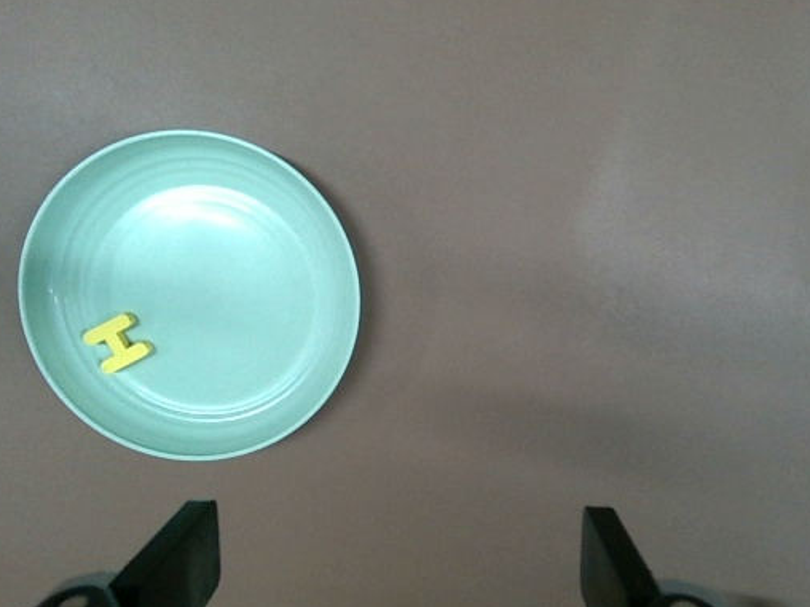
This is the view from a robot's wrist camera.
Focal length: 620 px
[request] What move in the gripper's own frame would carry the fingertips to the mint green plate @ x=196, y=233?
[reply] 141 mm left, then 86 mm up, then 227 mm forward
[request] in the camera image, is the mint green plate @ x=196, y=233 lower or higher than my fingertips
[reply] higher
